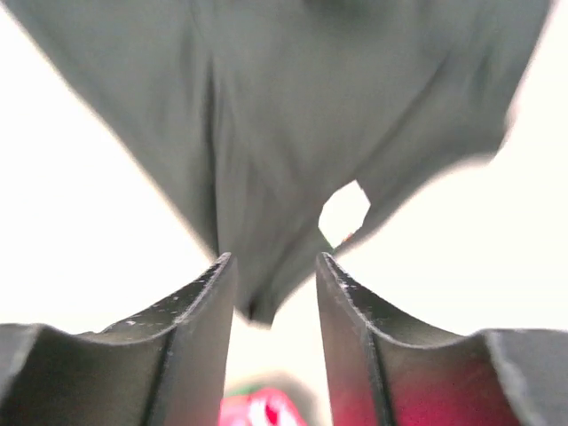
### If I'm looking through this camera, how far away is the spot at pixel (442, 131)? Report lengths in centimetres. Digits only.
24.8

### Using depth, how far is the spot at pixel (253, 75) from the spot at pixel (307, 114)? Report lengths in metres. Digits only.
0.048

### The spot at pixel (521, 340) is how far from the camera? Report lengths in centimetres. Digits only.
3.4

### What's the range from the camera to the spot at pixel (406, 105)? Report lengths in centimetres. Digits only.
24.6

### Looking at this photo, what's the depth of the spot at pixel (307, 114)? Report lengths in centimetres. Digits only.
25.1

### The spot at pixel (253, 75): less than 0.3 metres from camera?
yes

